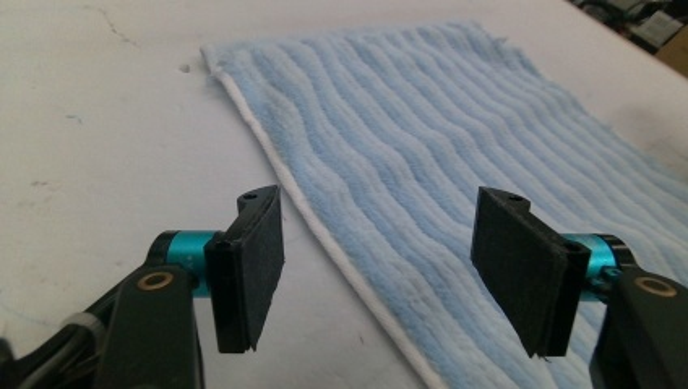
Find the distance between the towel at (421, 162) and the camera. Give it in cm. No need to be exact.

19 cm

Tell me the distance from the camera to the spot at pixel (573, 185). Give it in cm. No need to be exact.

22 cm

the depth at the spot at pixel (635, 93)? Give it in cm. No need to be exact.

34 cm

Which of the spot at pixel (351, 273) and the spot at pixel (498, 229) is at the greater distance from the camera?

The spot at pixel (351, 273)

